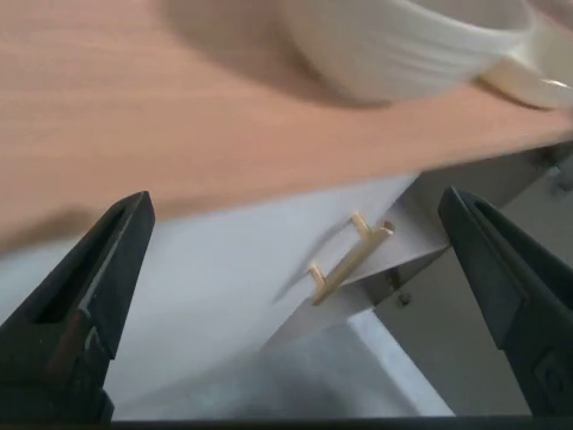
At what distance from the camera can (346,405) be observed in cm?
91.4

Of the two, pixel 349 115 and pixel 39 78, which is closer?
pixel 39 78

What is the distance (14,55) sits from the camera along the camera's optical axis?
0.156 metres

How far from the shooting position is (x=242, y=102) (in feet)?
0.614

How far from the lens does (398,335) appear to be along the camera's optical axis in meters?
0.902

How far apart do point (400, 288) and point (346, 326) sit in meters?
0.242

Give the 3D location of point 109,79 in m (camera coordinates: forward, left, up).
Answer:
(0.166, 0.077, 0.059)

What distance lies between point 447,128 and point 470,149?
20mm

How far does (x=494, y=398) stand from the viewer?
2.516 feet

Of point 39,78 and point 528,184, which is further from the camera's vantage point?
point 528,184

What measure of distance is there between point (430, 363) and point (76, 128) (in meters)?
0.887

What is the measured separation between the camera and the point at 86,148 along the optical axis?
0.136m

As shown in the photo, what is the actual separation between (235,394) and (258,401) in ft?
0.175

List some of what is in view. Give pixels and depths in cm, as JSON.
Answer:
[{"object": "deep bowl", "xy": [402, 48], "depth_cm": 18.0}]

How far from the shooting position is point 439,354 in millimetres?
826

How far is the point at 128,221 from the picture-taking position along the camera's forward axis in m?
0.108

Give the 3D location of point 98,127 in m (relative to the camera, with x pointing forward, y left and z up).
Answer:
(0.145, 0.071, 0.033)

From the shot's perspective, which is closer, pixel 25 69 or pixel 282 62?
pixel 25 69
